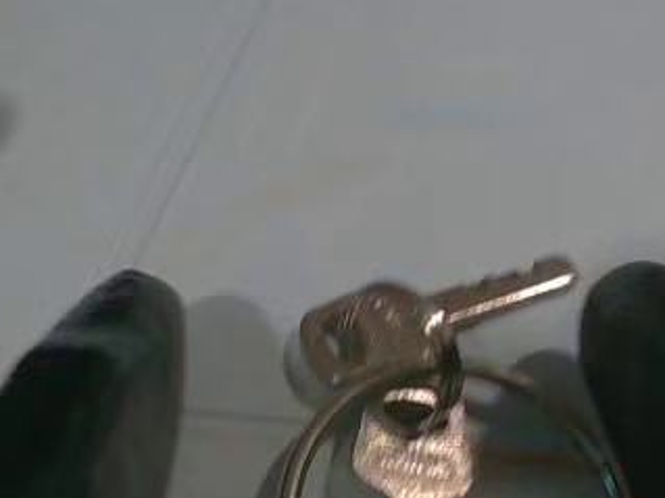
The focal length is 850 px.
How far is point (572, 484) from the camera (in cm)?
10.6
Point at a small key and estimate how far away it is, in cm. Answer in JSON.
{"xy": [372, 326], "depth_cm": 11.4}
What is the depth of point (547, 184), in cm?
13.3
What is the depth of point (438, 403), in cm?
10.7
